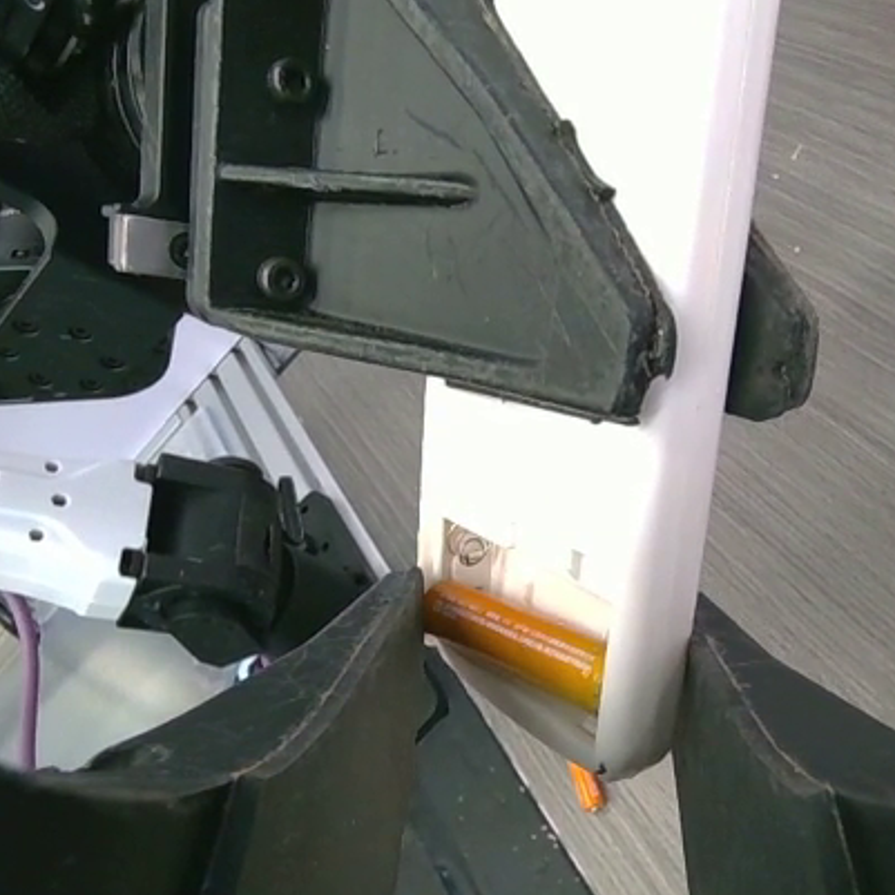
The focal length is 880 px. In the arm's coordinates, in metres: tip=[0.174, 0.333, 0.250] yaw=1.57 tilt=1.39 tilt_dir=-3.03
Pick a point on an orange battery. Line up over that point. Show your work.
Orange battery: at (545, 652)
Going straight down, the gripper lands at: (545, 600)
Offset right in the image: about 0.013 m
Offset up in the image: about -0.017 m
Image right, in the arm's axes = (cos(yaw), sin(yaw)) = (cos(1.57), sin(1.57)) = (0.001, 1.000)
Image up, in the arm's axes = (-sin(yaw), cos(yaw)) = (-1.000, 0.001)
Move = offset right * image right + offset up * image up = 0.013 * (0.001, 1.000) + (-0.017) * (-1.000, 0.001) = (0.017, 0.013) m
New position = tip + move = (0.174, 0.333) + (0.017, 0.013) = (0.191, 0.346) m
Distance to move = sqrt(0.017^2 + 0.013^2) = 0.021 m
Lined up before moving (within 0.02 m)? 0.021 >= 0.02, so no
